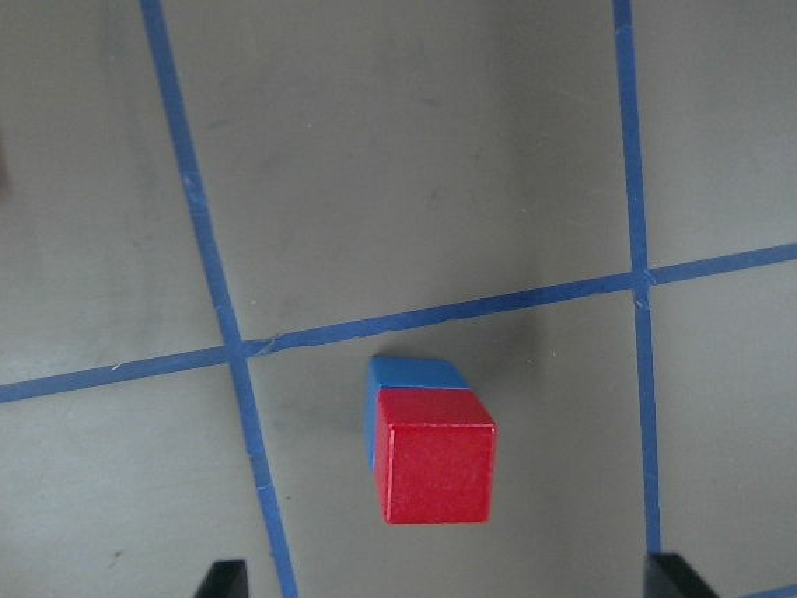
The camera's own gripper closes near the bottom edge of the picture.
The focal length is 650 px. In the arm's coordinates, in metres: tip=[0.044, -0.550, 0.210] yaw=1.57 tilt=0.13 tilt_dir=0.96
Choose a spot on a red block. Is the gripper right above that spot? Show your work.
Red block: pixel (436, 437)
Going straight down, the gripper lands at: (385, 405)
Offset right in the picture ≈ 0.020 m
Offset up in the picture ≈ -0.010 m
Picture right, in the arm's axes = (cos(yaw), sin(yaw)) = (cos(1.57), sin(1.57)) = (0.001, 1.000)
Picture up, in the arm's axes = (-sin(yaw), cos(yaw)) = (-1.000, 0.001)
Move = offset right * picture right + offset up * picture up = 0.020 * (0.001, 1.000) + (-0.010) * (-1.000, 0.001) = (0.010, 0.020) m
Target = tip + move = (0.044, -0.550) + (0.010, 0.020) = (0.054, -0.530) m
Length of the move = sqrt(0.010^2 + 0.020^2) = 0.022 m
Lined up (within 0.02 m)? 0.022 >= 0.02, so no
